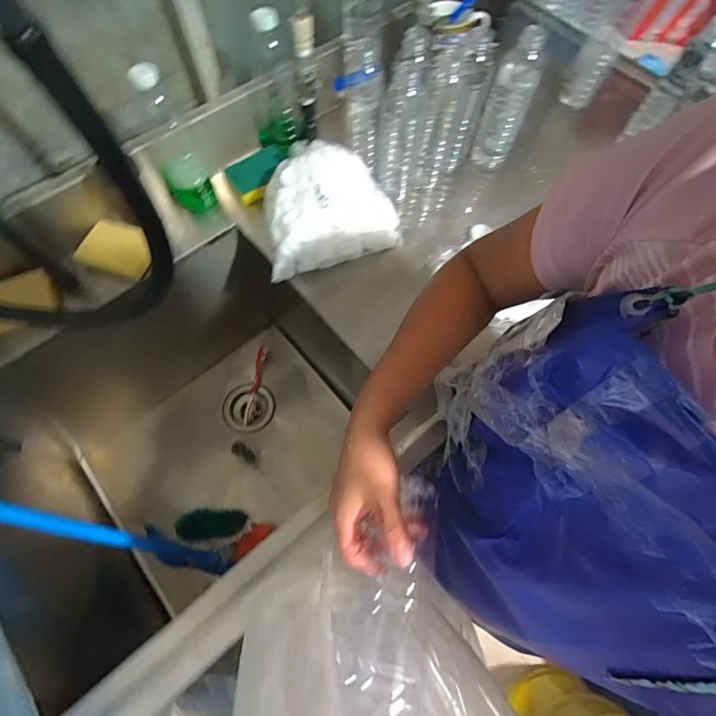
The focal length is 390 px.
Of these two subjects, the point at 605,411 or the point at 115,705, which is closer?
the point at 605,411

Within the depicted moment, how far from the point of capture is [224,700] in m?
0.707

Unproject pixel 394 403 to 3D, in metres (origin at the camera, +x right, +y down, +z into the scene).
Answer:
(0.033, 0.041, 0.358)

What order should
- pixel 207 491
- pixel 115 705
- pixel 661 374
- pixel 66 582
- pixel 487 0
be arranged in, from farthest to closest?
pixel 207 491 → pixel 487 0 → pixel 66 582 → pixel 115 705 → pixel 661 374

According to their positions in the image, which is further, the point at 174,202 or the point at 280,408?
the point at 280,408

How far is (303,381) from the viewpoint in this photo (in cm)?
95.9

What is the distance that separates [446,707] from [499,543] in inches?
6.94

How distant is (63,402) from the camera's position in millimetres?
785

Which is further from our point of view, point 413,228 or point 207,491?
point 207,491

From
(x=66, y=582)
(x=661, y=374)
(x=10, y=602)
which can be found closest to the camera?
(x=661, y=374)

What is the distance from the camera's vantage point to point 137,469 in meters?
0.903

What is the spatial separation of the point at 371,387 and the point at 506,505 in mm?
148

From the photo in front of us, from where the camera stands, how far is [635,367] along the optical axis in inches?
7.50

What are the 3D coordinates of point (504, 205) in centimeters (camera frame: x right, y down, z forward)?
(25.6, -26.6, 68.5)

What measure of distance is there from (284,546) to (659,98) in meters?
0.937

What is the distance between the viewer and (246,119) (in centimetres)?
64.2

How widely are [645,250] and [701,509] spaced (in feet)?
0.472

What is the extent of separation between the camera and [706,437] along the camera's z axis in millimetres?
180

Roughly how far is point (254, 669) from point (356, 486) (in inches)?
6.00

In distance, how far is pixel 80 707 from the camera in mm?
409

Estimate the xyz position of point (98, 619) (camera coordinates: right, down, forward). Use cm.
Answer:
(-44.8, 45.3, 67.9)

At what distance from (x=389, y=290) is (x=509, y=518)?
0.403m

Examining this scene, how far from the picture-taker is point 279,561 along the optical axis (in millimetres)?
467
